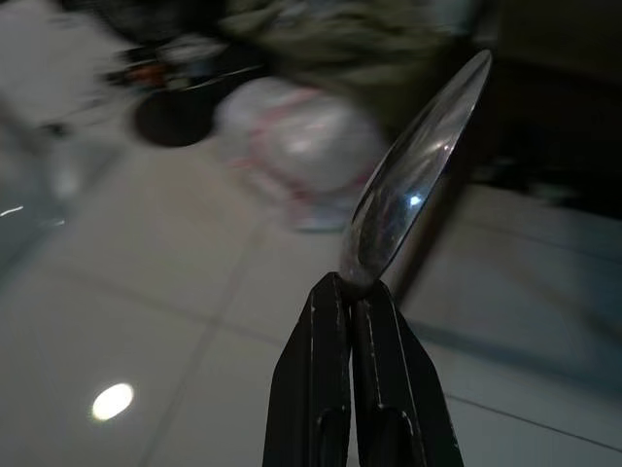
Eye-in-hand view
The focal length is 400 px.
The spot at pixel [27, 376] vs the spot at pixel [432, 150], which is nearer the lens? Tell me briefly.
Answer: The spot at pixel [432, 150] sits closer.
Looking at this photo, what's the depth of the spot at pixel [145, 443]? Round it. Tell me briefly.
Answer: Depth: 81 centimeters.
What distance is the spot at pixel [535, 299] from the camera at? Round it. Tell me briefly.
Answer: 96 centimeters from the camera.
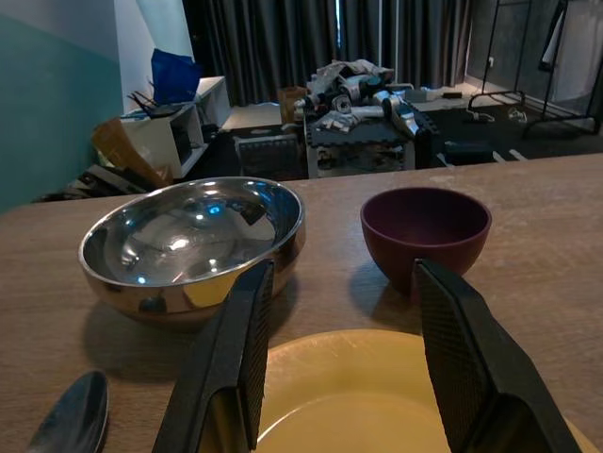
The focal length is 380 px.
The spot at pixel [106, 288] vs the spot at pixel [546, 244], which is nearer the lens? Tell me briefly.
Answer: The spot at pixel [106, 288] sits closer.
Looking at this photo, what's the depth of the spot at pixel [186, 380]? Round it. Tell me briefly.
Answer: Depth: 7 centimeters.
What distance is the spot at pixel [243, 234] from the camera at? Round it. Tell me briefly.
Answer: 32 centimeters from the camera.
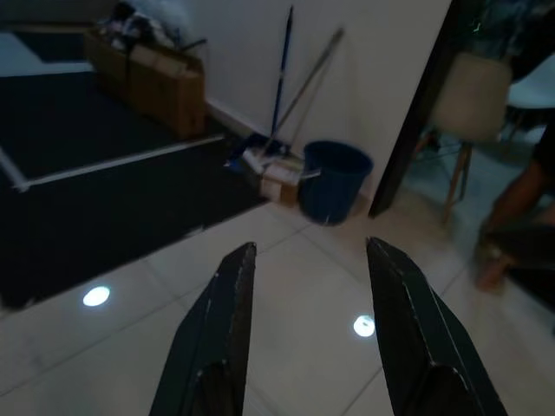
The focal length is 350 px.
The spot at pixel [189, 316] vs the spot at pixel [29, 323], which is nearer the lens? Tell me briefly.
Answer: The spot at pixel [189, 316] sits closer.
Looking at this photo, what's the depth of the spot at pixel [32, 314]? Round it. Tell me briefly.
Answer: Depth: 92 centimeters.
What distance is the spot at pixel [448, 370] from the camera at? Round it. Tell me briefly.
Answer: 7 centimeters from the camera.
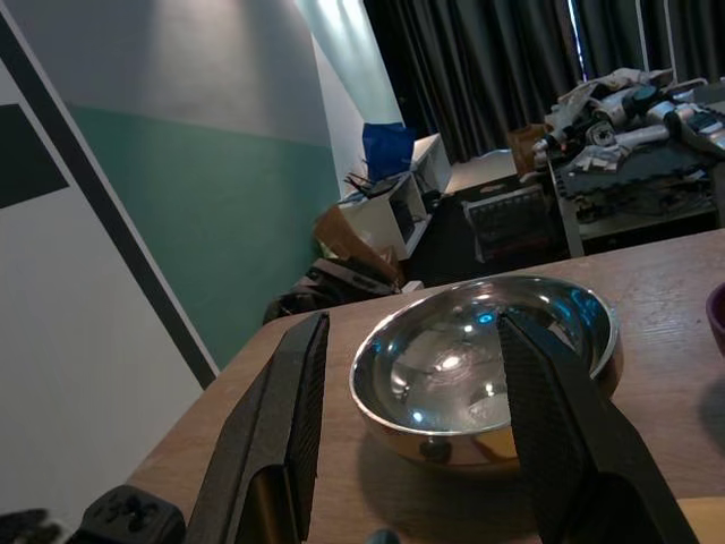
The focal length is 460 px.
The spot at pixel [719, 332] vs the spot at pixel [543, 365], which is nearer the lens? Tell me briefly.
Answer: The spot at pixel [543, 365] sits closer.
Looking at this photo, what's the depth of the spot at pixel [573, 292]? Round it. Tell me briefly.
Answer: Depth: 30 centimeters.
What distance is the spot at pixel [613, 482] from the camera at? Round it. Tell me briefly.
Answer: 6 centimeters from the camera.
